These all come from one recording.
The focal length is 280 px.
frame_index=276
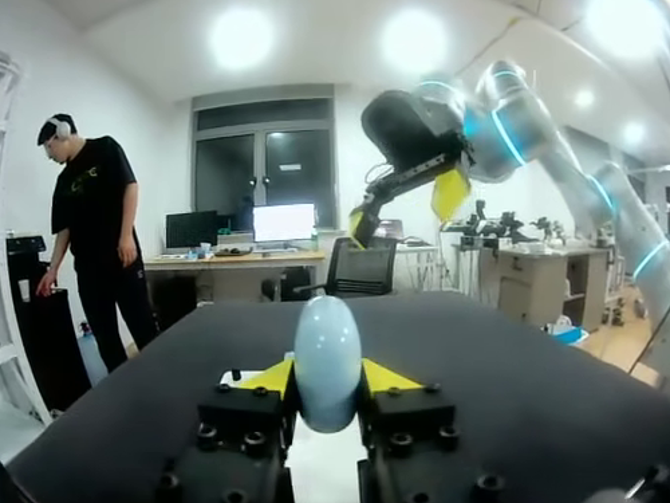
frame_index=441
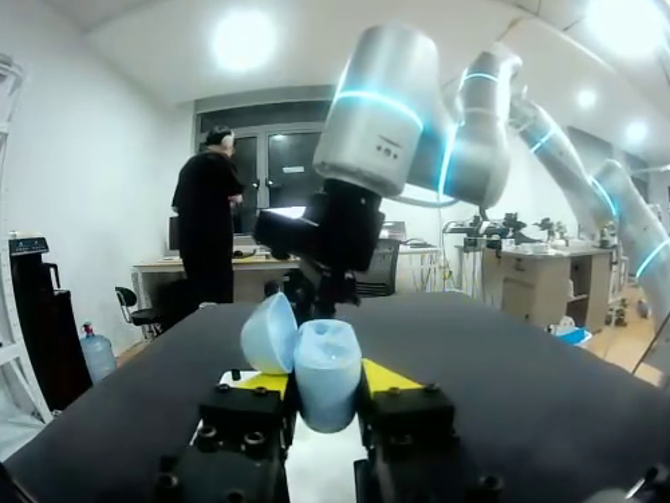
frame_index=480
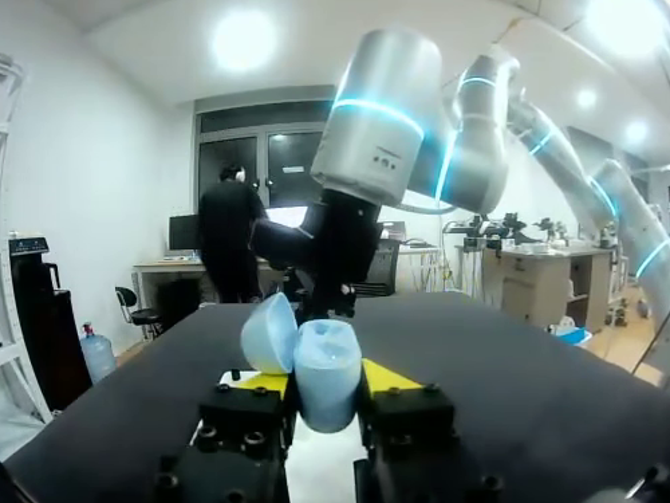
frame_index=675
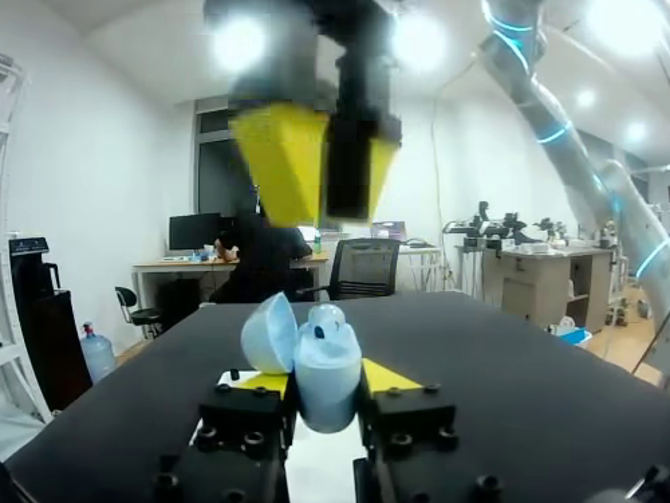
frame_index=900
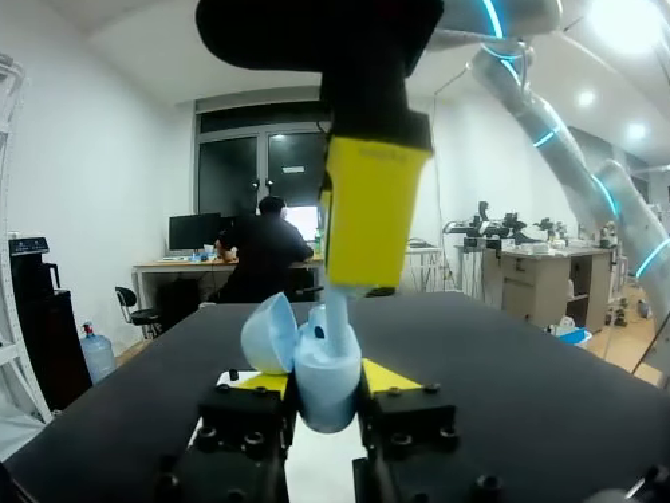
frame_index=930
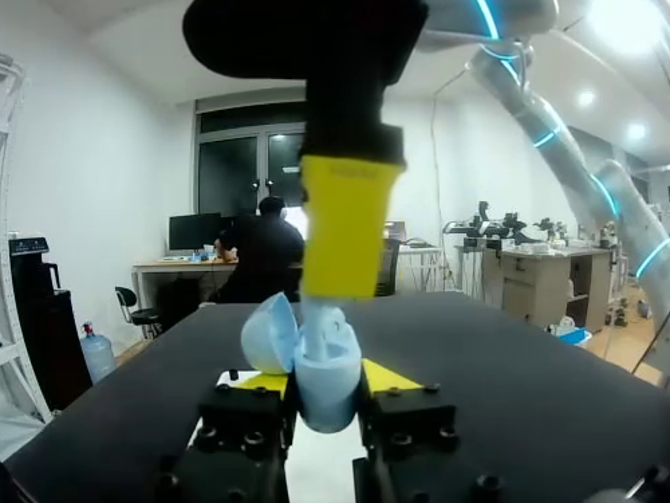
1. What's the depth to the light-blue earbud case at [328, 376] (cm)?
9
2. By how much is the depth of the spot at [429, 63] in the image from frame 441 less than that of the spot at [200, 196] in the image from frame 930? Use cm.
261
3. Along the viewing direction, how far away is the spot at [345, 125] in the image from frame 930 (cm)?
7
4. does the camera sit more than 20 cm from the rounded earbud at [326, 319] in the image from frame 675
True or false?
False.
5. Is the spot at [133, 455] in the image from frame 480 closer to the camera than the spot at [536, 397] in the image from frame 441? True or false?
True.
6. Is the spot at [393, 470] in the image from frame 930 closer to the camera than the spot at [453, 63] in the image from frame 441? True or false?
True.
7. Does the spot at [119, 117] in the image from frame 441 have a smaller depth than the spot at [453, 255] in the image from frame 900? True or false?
True.
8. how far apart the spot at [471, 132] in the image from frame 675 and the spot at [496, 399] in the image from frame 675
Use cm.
325
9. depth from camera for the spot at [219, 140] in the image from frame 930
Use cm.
282
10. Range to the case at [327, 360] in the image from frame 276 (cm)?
9
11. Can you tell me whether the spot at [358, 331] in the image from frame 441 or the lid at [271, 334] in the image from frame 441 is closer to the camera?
lid at [271, 334] in the image from frame 441
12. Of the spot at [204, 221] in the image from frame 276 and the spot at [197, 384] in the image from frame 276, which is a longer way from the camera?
spot at [204, 221] in the image from frame 276
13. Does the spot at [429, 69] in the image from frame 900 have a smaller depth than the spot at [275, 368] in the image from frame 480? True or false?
False.
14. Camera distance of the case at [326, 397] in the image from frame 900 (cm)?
9
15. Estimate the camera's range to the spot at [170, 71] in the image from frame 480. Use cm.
187
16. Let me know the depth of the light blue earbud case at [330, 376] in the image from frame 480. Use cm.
9
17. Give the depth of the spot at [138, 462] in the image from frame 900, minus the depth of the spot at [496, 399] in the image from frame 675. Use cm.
-9
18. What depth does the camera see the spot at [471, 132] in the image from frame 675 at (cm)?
274
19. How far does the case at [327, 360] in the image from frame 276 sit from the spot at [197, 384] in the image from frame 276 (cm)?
28
